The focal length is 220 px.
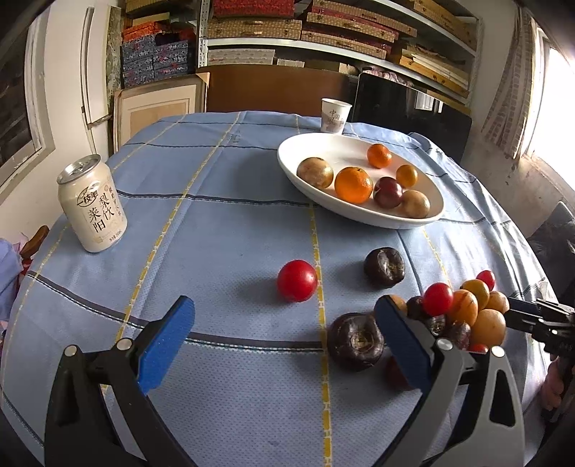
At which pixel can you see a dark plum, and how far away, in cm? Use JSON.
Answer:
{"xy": [386, 192], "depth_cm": 24.7}

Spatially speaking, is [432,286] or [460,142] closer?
[432,286]

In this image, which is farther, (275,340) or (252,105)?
(252,105)

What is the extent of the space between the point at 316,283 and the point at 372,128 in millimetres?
592

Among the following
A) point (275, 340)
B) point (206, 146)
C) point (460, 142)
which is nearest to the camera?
point (275, 340)

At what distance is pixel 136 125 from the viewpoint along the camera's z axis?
39.70 inches

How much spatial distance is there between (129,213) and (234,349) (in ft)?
0.68

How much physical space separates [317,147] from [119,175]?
34.0cm

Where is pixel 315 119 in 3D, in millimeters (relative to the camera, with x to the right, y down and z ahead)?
(88, -334, 565)

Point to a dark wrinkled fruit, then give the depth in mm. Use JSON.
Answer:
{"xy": [355, 341], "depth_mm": 132}

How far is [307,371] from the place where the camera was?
0.13 metres

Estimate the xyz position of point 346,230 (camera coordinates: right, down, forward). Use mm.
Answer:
(69, -8, 240)

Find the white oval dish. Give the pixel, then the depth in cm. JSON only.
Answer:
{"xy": [359, 212], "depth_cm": 20.9}

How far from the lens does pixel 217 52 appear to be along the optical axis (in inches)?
36.13

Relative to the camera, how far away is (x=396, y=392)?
11.7cm

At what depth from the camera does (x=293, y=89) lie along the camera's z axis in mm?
1077

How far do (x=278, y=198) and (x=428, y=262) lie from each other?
198 mm

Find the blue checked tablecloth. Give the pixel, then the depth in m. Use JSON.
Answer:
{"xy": [216, 222], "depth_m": 0.229}

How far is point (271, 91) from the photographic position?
3.534ft

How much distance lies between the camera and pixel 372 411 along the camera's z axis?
4.28 inches

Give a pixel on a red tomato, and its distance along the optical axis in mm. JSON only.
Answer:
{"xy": [297, 280], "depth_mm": 158}

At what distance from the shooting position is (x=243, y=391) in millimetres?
118

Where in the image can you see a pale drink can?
(92, 206)
